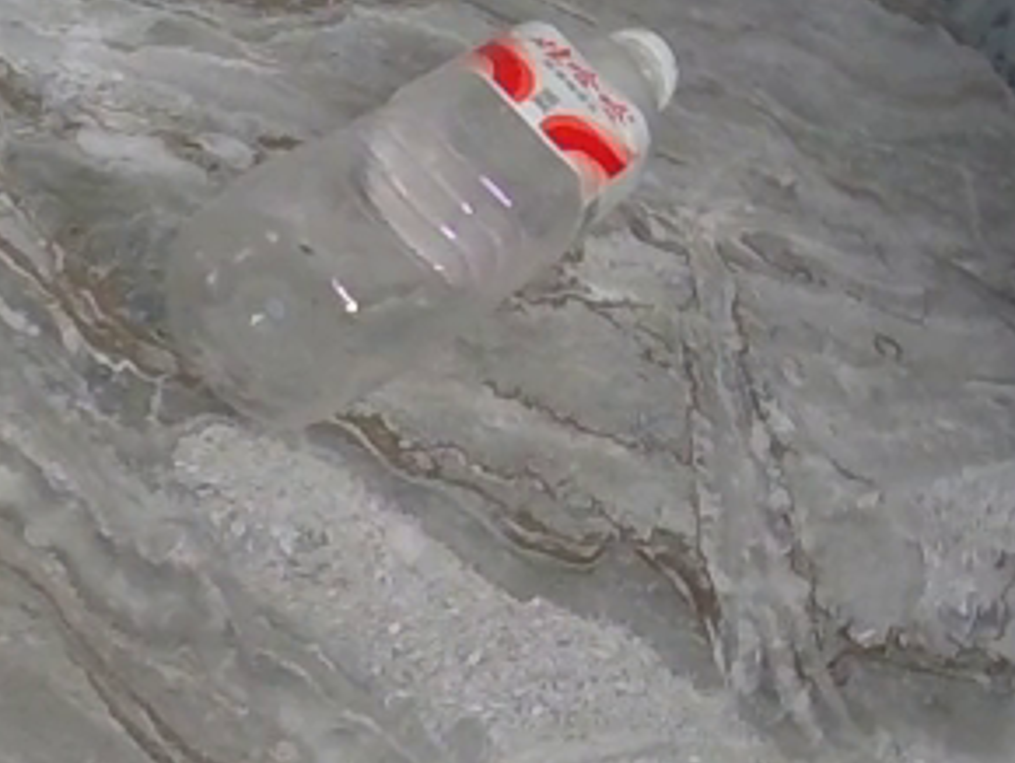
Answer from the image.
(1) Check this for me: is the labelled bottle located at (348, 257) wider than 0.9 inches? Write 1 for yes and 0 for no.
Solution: 1
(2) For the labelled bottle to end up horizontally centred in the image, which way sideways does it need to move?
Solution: right
